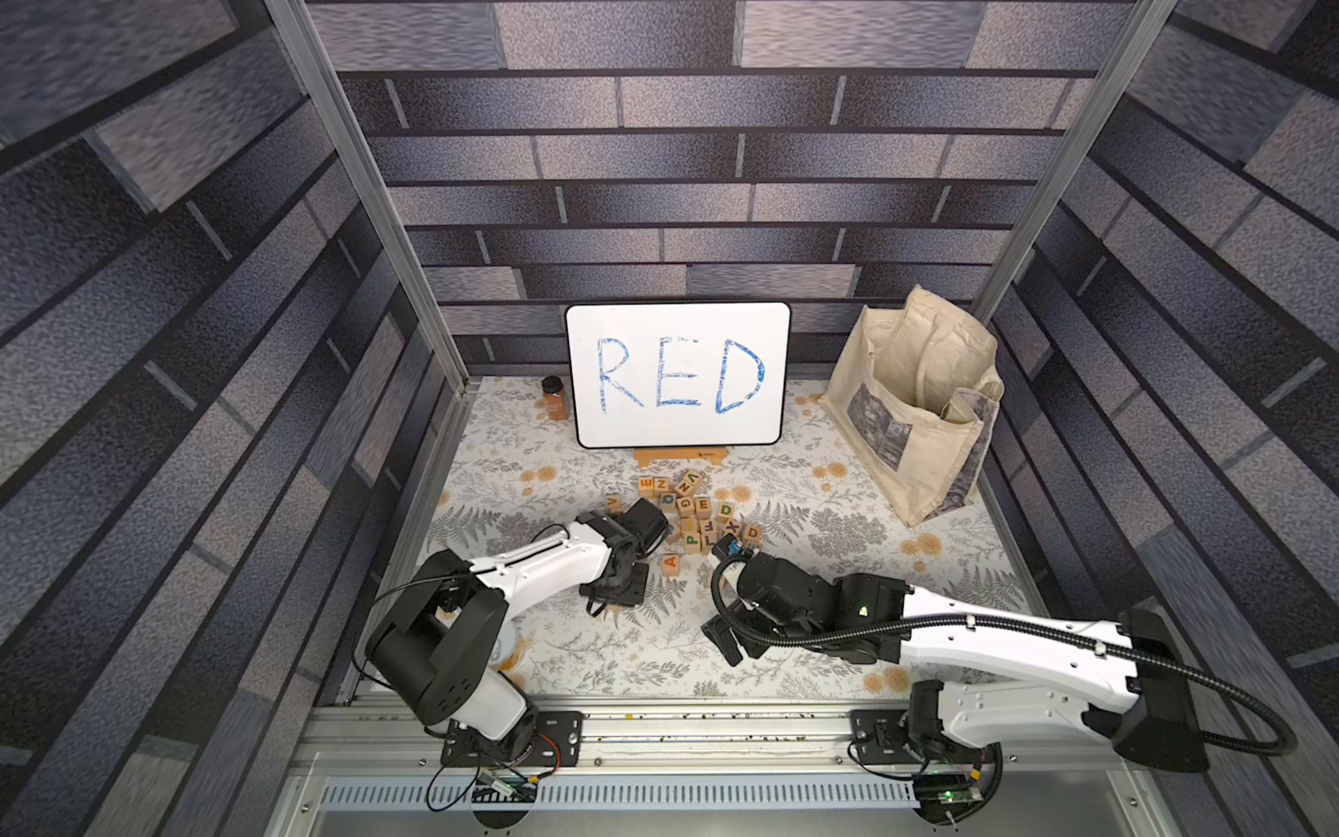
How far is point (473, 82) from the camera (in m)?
0.788
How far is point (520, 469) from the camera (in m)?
1.073
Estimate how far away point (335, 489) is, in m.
0.817
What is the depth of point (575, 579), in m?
0.592
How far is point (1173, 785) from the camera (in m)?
0.695
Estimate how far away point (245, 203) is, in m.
0.642
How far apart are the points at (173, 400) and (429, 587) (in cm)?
37.7
